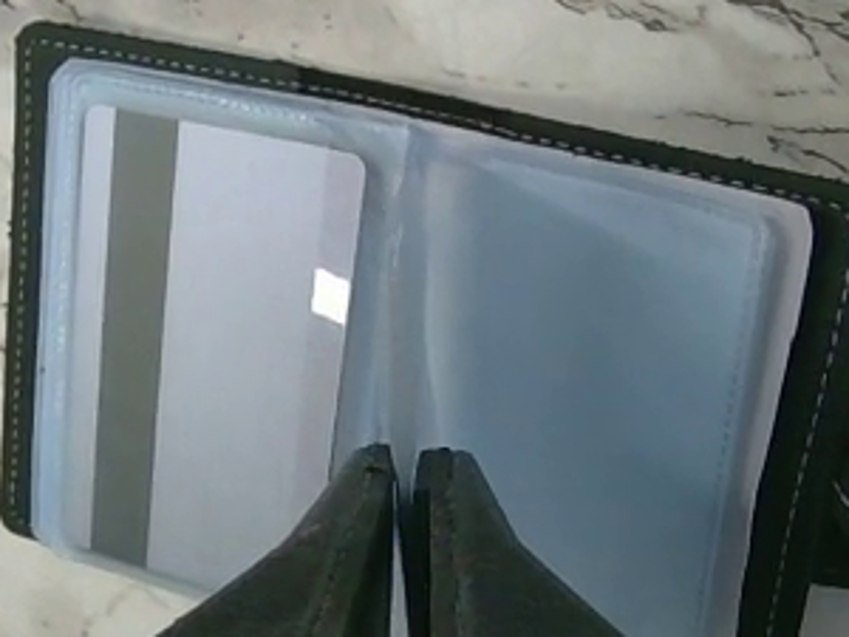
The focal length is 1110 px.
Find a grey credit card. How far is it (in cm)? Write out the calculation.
Position in the image: (213, 267)
Endpoints: (175, 579), (227, 132)
Apparent size = √((227 − 175)² + (579 − 132)²) = 450 px
Real size ≈ 8.5 cm
Depth = focal length × real size ÷ apparent size = 1110 × 8.5 ÷ 450 = 21.0 cm
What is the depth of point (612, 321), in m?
0.163
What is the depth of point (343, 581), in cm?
9.9
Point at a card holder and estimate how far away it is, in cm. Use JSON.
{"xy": [635, 321], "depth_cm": 16.1}
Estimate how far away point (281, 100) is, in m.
0.184
